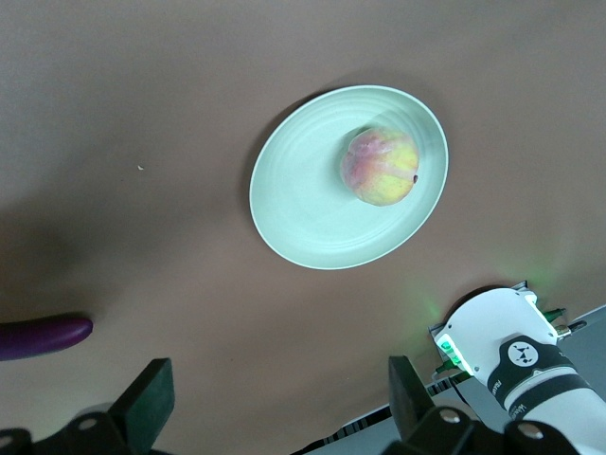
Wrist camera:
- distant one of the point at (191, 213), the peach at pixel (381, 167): The point at (191, 213).
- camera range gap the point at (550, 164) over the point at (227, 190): 8.2 cm.
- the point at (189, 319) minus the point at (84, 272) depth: 7.9 cm.
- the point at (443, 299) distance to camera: 59.5 cm.
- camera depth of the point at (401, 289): 55.7 cm.
